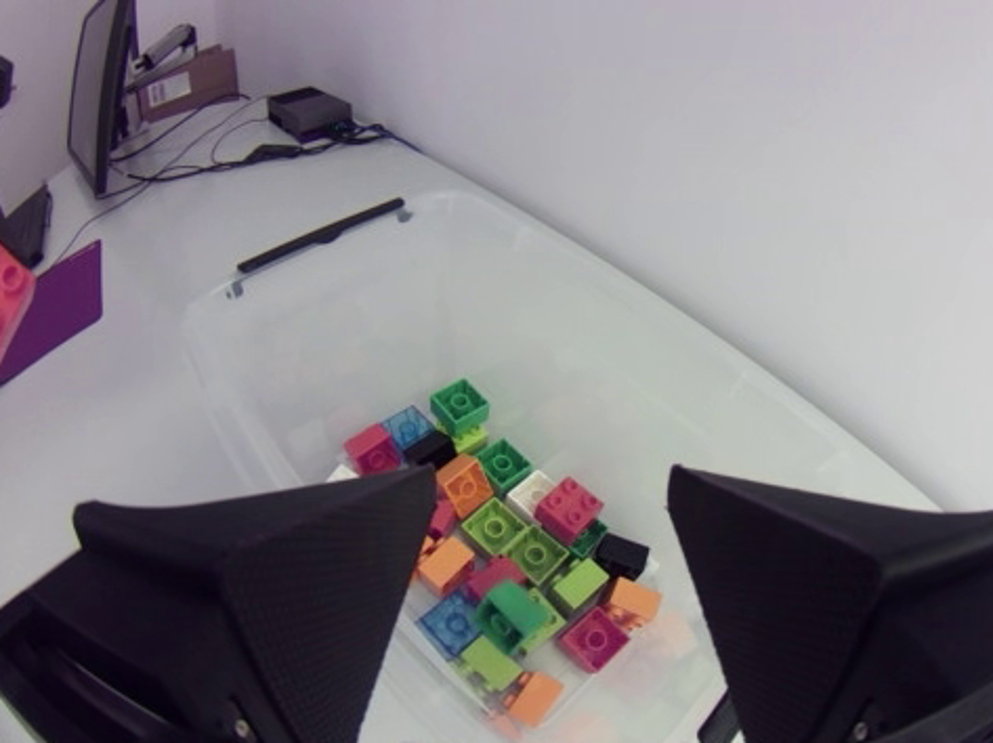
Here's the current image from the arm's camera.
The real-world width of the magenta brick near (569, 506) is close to 4 centimetres.
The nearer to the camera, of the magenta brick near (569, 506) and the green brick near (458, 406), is the magenta brick.
